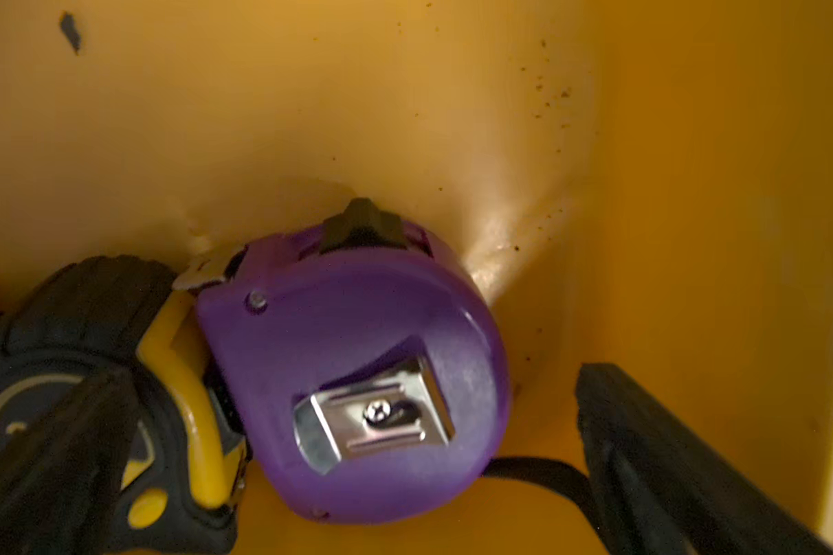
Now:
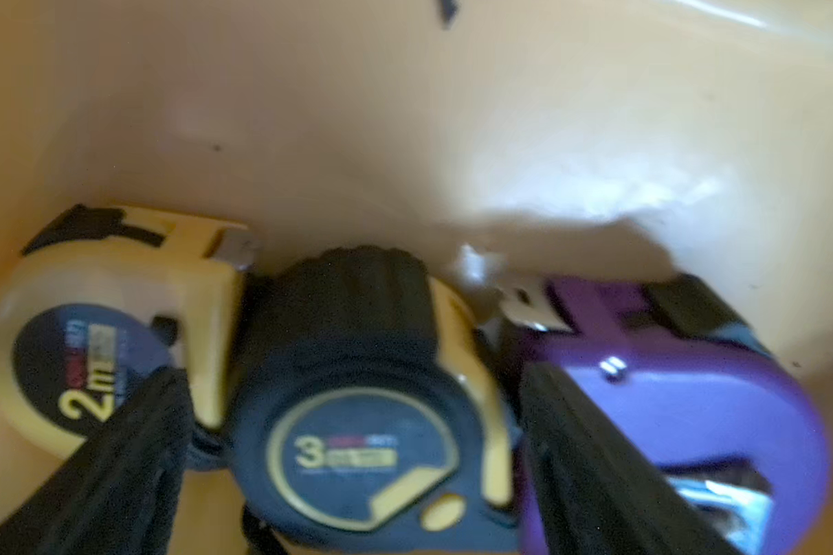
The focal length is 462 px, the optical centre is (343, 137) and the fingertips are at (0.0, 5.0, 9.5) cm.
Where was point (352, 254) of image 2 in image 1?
[66, 269]
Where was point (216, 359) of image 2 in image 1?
out of view
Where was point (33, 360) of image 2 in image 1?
out of view
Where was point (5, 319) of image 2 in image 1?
out of view
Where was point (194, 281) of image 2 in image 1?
out of view
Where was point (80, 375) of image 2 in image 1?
out of view
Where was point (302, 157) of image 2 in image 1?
[12, 202]
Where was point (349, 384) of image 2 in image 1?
[22, 380]
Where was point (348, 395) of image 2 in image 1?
[26, 388]
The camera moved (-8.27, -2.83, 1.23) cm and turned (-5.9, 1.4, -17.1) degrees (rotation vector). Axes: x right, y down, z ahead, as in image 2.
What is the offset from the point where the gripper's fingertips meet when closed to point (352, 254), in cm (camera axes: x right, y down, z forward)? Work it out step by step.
In image 1: (66, 269)
Lens distortion: small
Without the rotation = (66, 269) rotated by (5.9, -1.4, 17.1) degrees = (35, 133)
Disparity in x = 35 - 352 = -317 px
Pixels from centre = 35 - 343 = -308 px
Depth = (focal length * move right - pixels from centre * move ahead) / disparity = (462 * (-8.27) - (-308) * 1.23) / (-317) = (-3820.74 - (-378.84)) / (-317) = -3441.9 / (-317) = 10.9 cm
Right of the camera ≈ 0.2 cm
Down from the camera ≈ 2.6 cm
From the fingertips = (right, down, depth) - fingertips = (0.2, 2.6, 10.9) - (0.0, 5.0, 9.5) = (0.2, -2.4, 1.4) cm
Would the fingertips close on that exact spot? no
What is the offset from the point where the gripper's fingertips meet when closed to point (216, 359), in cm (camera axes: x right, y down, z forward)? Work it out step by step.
In image 1: out of view, so can't triangulate
Depth ≈ 9.8 cm
Right of the camera ≈ -2.7 cm
Down from the camera ≈ 4.4 cm
From the fingertips = (right, down, depth) - fingertips = (-2.7, 4.4, 9.8) - (0.0, 5.0, 9.5) = (-2.7, -0.6, 0.3) cm
Would the fingertips close on that exact spot? maybe
